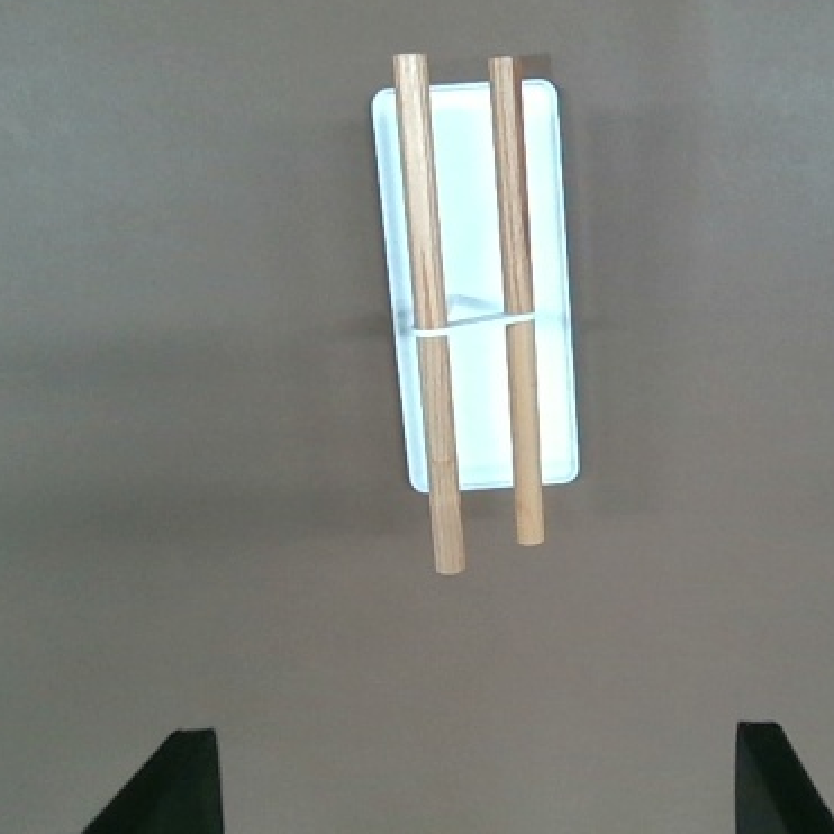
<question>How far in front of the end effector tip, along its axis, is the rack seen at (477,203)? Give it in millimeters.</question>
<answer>Around 358 millimeters forward.</answer>
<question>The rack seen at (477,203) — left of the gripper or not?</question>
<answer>Yes.</answer>
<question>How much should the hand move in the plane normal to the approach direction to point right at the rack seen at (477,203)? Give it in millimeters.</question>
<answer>Shift 25 millimeters left and 153 millimeters up.</answer>
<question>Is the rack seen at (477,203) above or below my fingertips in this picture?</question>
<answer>In the picture, the rack seen at (477,203) is above the fingertips.</answer>
